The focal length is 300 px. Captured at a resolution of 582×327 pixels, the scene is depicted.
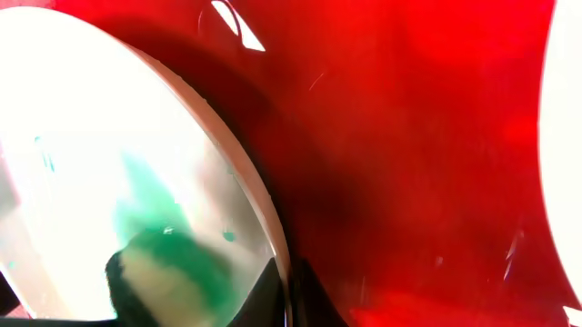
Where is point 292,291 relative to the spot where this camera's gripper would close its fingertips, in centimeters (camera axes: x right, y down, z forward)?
(0.1, 0.3, -0.9)

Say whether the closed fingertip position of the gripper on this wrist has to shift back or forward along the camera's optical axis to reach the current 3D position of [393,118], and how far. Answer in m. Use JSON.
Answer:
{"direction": "back", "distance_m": 0.019}

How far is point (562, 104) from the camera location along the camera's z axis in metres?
0.06

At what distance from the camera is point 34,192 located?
148 millimetres

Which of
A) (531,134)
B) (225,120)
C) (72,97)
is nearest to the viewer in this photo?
(531,134)

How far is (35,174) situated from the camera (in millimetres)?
143

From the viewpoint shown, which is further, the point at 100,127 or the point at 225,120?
the point at 100,127

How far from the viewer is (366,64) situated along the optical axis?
0.07 metres

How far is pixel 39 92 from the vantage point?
0.12 m

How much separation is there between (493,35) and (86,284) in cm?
19.5

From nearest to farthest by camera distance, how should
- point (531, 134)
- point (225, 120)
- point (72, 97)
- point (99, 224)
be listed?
point (531, 134), point (225, 120), point (72, 97), point (99, 224)

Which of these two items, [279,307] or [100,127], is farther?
[100,127]

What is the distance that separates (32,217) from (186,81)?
130 millimetres

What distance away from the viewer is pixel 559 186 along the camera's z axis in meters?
0.07

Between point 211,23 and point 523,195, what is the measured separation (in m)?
0.10

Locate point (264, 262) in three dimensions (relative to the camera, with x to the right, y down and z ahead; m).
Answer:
(-0.008, 0.035, 0.102)

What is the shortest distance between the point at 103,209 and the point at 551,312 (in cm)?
16.2

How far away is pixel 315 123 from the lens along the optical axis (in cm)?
8.4

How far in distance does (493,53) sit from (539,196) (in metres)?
0.04

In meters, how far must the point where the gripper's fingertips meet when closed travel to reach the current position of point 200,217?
0.04

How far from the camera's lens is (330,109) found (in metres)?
0.08

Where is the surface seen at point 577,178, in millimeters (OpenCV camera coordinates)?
(63, 4, 64)

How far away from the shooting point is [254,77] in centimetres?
8.7

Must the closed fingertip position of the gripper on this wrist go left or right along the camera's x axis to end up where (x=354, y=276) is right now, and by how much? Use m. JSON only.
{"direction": "right", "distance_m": 0.021}

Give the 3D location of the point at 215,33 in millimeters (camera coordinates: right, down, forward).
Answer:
(-22, -39, 88)

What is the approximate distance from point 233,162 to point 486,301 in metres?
0.08

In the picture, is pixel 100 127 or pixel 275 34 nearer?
pixel 275 34
